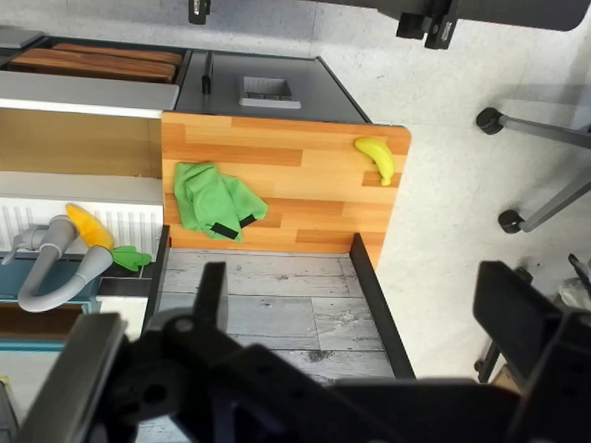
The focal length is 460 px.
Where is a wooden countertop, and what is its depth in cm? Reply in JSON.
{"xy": [327, 163], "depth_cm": 73.1}
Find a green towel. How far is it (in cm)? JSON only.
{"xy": [215, 200], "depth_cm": 70.7}
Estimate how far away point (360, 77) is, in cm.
121.8
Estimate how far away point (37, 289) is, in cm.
66.1
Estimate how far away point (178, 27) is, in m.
1.122
